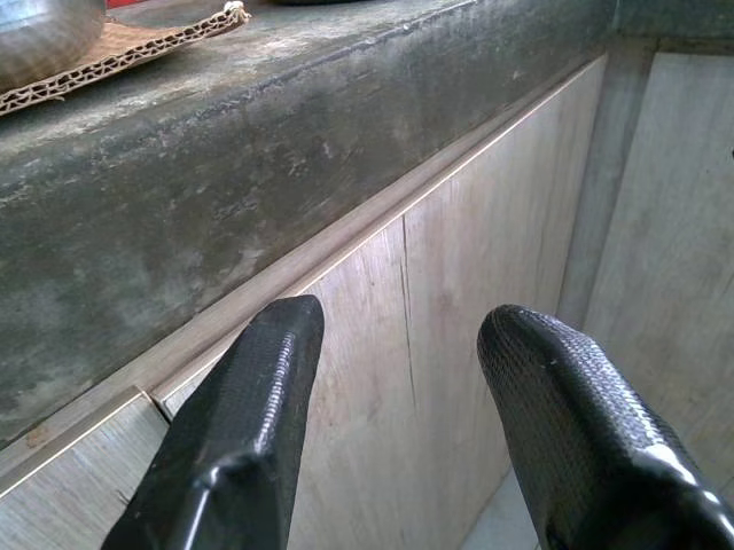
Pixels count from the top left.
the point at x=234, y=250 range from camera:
188 mm
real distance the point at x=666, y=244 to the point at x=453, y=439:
322 mm
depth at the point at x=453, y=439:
493 mm
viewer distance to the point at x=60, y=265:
141 mm
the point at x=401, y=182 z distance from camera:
258 mm
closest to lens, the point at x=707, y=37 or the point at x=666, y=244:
The point at x=707, y=37
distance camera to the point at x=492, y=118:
308 mm
